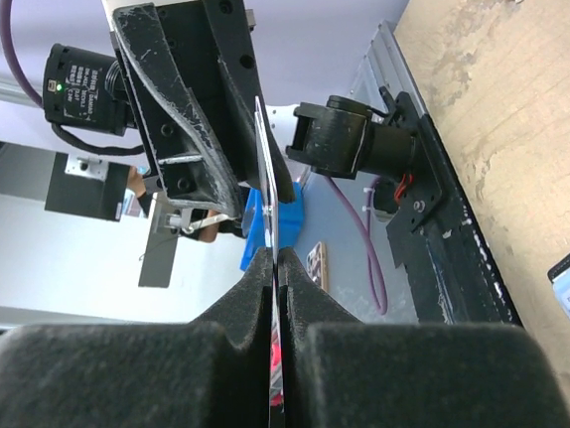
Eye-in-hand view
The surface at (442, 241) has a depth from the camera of 40.6 cm.
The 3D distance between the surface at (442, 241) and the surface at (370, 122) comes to 15.5 cm.
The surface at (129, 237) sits 284.9 cm from the camera.
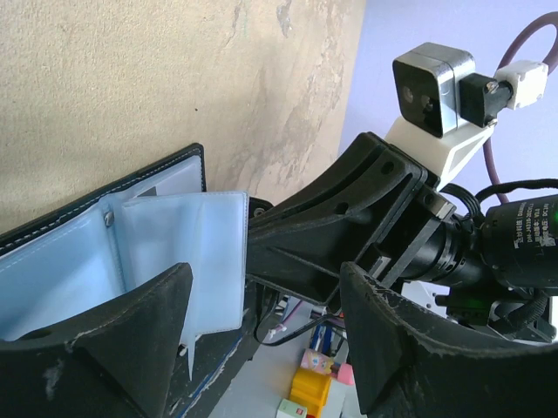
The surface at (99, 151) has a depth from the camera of 14.6 cm.
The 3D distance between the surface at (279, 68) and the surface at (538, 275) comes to 24.8 cm.
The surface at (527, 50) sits 53.8 cm from the camera.
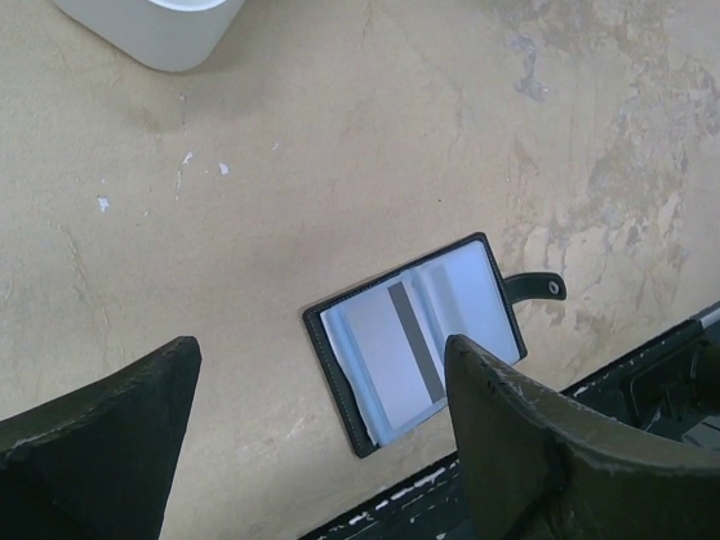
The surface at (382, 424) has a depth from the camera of 32.3 cm.
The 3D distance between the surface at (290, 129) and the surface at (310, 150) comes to 1.8 cm.
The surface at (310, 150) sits 32.9 cm from the camera.
